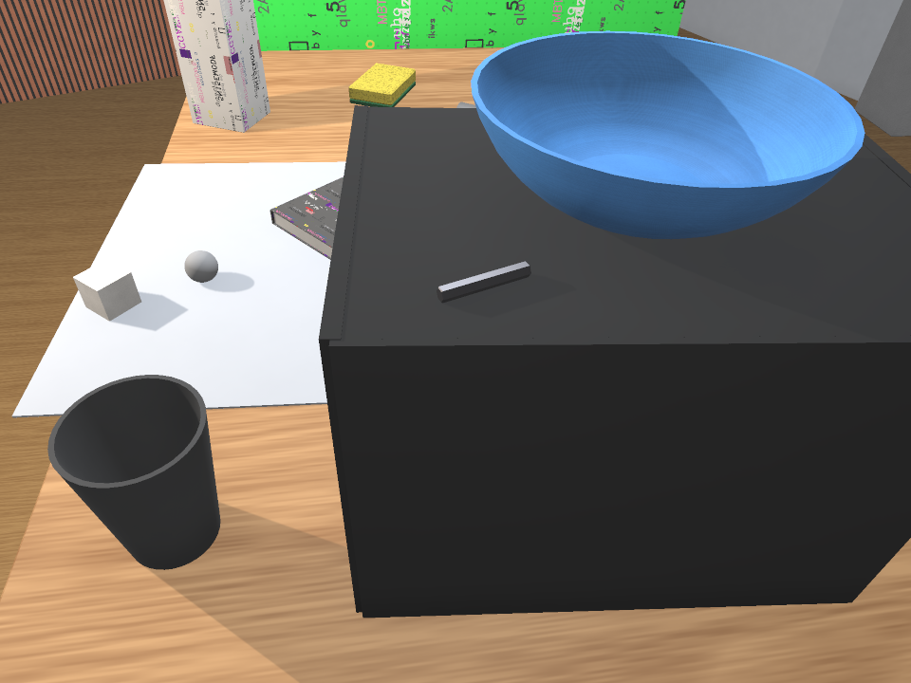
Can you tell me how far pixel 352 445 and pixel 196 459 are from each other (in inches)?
5.07

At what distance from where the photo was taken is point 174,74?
3.281 meters

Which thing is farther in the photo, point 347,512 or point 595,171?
point 347,512

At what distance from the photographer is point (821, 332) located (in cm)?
26.5

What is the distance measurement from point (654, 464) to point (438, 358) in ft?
0.400

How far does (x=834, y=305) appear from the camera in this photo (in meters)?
0.278

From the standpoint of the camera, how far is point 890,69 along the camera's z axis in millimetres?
3034

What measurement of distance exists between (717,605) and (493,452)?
21.3 centimetres

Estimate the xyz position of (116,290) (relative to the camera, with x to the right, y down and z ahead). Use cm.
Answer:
(-29.3, -4.4, 57.6)

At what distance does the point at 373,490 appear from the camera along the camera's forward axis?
1.020 feet

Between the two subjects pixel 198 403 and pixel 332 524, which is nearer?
pixel 198 403

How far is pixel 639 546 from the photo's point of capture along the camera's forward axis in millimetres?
356

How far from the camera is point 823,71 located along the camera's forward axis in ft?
11.382

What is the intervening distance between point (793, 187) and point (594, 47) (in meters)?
0.166

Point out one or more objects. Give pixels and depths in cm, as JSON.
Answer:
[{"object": "cup", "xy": [134, 447], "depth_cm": 41.8}, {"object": "ball", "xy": [201, 266], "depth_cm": 60.8}]

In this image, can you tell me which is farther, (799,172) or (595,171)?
(799,172)

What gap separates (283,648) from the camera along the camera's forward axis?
38.3 cm

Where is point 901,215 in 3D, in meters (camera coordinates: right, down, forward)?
(0.224, -0.063, 0.334)
